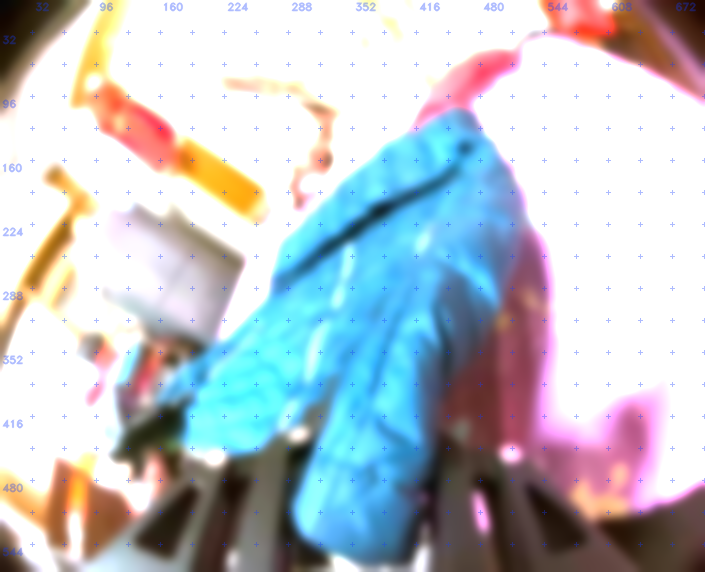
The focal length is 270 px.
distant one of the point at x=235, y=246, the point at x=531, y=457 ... point at x=235, y=246
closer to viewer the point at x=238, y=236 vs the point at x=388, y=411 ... point at x=388, y=411
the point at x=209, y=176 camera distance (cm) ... 134.6
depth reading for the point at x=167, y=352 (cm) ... 118.8
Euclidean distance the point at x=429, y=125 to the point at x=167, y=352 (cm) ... 149.2
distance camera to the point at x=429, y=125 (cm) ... 33.7
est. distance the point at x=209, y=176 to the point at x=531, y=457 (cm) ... 183.8
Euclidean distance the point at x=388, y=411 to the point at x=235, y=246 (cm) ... 209.5
